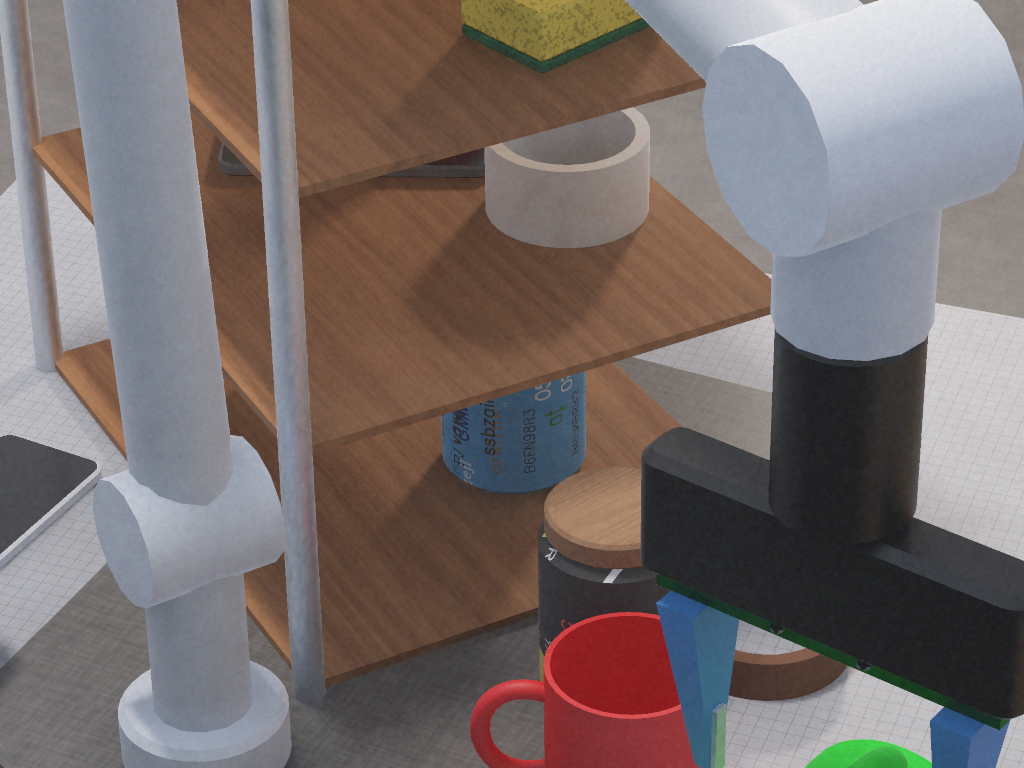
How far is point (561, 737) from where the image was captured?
5.269 feet

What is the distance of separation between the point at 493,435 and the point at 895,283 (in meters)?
0.860

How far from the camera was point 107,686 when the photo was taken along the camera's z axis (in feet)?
5.717

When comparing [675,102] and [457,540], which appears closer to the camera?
[457,540]

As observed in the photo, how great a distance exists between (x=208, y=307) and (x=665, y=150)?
2.104 meters

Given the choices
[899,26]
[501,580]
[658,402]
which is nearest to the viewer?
[899,26]

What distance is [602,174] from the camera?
5.883ft

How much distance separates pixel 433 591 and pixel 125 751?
21.4 centimetres

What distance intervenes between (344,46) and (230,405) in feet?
1.082

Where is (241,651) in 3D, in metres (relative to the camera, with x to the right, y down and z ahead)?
(-0.135, 0.133, 1.645)

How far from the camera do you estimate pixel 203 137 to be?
6.313ft

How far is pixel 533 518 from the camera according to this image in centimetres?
185.6

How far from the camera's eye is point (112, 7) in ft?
4.798

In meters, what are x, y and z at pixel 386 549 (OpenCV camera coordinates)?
(-0.070, 0.092, 1.833)

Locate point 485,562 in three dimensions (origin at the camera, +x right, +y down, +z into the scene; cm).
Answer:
(-1.5, 9.8, 182.2)

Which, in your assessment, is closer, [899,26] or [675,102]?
[899,26]

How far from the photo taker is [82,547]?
1.849 m

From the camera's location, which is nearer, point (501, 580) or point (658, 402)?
point (501, 580)

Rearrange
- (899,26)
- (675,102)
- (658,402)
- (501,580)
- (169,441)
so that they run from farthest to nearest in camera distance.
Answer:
1. (675,102)
2. (658,402)
3. (501,580)
4. (169,441)
5. (899,26)

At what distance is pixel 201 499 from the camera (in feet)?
5.192

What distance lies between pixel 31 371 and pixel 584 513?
1.547 ft

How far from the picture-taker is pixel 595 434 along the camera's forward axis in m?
1.926

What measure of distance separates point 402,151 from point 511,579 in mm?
306
